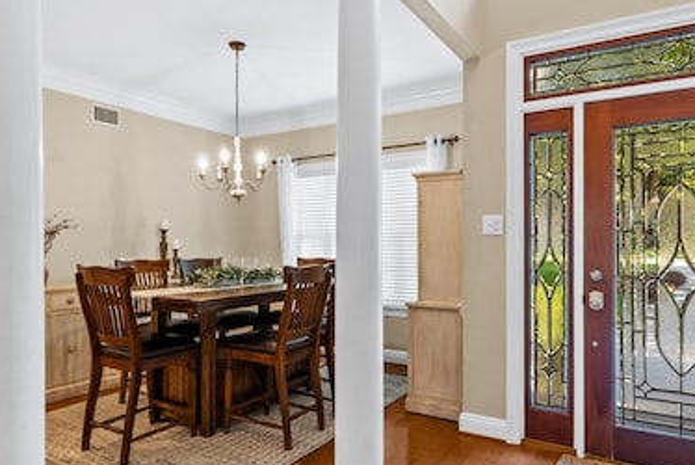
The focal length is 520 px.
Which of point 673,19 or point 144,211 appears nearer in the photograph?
point 673,19

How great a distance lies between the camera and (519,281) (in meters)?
3.12

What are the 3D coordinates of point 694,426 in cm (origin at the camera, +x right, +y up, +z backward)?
(175, -98, -268)

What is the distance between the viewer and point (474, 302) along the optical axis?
129 inches

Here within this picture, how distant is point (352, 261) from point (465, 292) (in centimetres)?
155

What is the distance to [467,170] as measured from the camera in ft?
10.8

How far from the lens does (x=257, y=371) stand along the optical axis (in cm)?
361

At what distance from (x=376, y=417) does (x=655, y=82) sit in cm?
226

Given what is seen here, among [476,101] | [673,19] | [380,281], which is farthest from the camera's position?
[476,101]

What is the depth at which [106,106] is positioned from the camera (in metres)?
4.86

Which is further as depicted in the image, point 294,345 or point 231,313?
point 231,313

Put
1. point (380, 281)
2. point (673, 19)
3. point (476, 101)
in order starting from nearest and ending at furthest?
point (380, 281), point (673, 19), point (476, 101)

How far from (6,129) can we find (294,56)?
2827mm

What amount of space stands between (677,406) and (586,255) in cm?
87

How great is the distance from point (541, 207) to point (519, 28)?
3.52ft

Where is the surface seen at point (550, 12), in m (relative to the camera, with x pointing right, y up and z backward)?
(1.18, 1.28, -3.05)

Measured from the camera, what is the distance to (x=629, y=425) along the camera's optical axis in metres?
2.83

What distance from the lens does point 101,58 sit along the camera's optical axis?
4208 millimetres

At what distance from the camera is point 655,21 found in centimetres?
276

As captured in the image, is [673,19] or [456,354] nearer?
[673,19]

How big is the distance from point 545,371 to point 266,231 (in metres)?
3.80

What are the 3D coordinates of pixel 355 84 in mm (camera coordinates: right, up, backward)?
(31, 563, -1985)

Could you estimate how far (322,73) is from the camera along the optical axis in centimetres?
464
